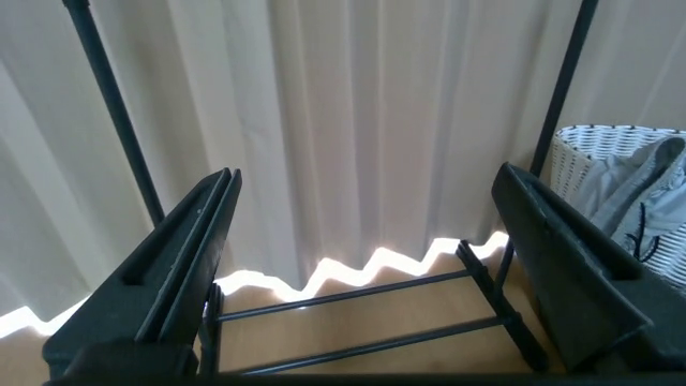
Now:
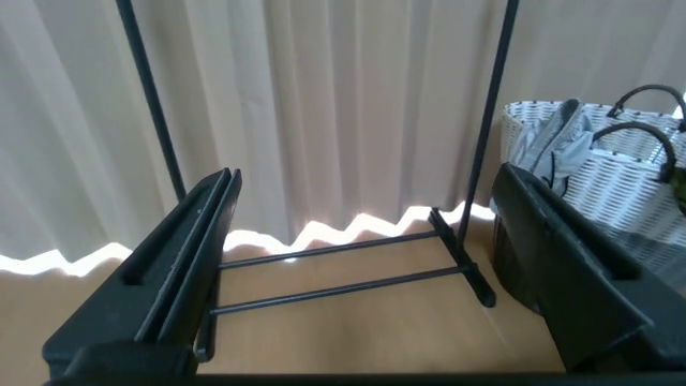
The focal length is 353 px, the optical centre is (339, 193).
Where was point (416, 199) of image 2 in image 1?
[443, 231]
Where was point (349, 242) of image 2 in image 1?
[369, 284]
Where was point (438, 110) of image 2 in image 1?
[473, 135]
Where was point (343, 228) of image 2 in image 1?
[361, 267]
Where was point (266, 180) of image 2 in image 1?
[273, 223]
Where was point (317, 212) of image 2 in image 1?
[331, 247]
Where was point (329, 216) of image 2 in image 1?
[345, 251]
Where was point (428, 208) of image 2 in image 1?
[456, 240]
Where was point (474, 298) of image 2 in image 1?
[520, 360]
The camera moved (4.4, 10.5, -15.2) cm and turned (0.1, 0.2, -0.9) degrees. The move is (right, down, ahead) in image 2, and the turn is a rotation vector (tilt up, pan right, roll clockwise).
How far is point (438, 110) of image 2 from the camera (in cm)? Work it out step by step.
Match in image 1: (473, 135)
Lens distortion: small
With the camera's turn undone = (473, 135) rotated by (-0.1, -0.2, 0.9) degrees = (472, 138)
Parallax in x = 472 − 438 = 34 px
Pixels from centre = 472 − 339 = 133 px
Depth = (focal length × move right − pixels from centre × move ahead) ÷ parallax = (353 × 4.4 − 133 × (-15.2)) ÷ 34 = (1553.2 − (-2021.6)) ÷ 34 = 3574.8 ÷ 34 = 105.1 cm
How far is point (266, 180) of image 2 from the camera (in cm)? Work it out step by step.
Match in image 1: (273, 223)
Lens distortion: small
With the camera's turn undone = (273, 223) rotated by (-0.1, -0.2, 0.9) degrees = (271, 223)
Parallax in y = 223 − 180 = 43 px
Pixels from centre = 223 − 193 = 30 px
Depth = (focal length × move down − pixels from centre × move ahead) ÷ parallax = (353 × 10.5 − 30 × (-15.2)) ÷ 43 = (3706.5 − (-456)) ÷ 43 = 4162.5 ÷ 43 = 96.8 cm
